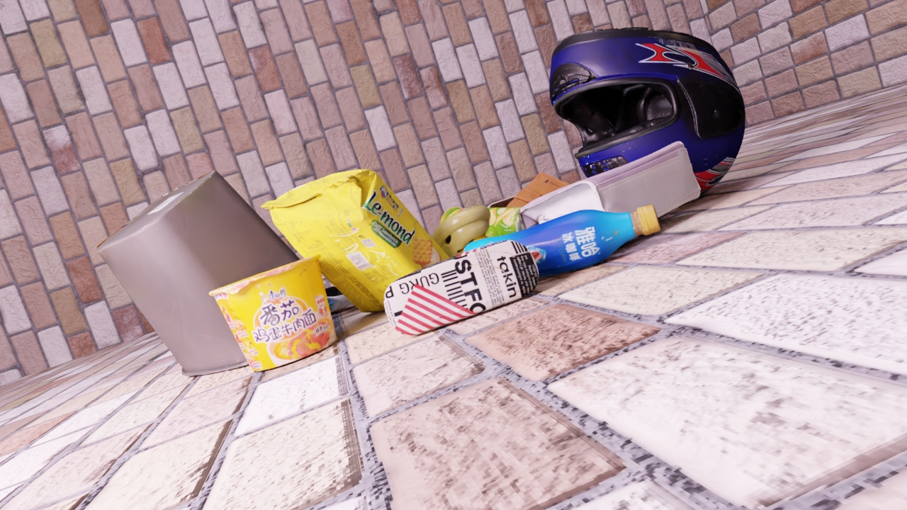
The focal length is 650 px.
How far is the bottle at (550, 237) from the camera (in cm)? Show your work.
Edges: (465, 253), (659, 225)
Real size parallel to the image plane ≈ 22.0 cm
Size in the image = √((659 - 465)² + (253 - 225)²) = 196 px
Depth = focal length × real size / size in the image = 650 × 22.0 / 196 = 73.0 cm
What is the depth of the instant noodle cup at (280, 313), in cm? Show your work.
Edges: (229, 327), (326, 295)
Real size parallel to the image plane ≈ 12.6 cm
Size in the image = √((326 - 229)² + (327 - 295)²) = 102 px
Depth = focal length × real size / size in the image = 650 × 12.6 / 102 = 80.3 cm
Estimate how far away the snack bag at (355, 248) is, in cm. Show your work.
Edges: (283, 194), (382, 309)
Real size parallel to the image plane ≈ 20.2 cm
Size in the image = √((382 - 283)² + (309 - 194)²) = 152 px
Depth = focal length × real size / size in the image = 650 × 20.2 / 152 = 86.4 cm
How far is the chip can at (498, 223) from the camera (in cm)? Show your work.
Edges: (440, 221), (520, 220)
Real size parallel to the image plane ≈ 14.5 cm
Size in the image = √((520 - 440)² + (221 - 220)²) = 80 px
Depth = focal length × real size / size in the image = 650 × 14.5 / 80 = 117.8 cm
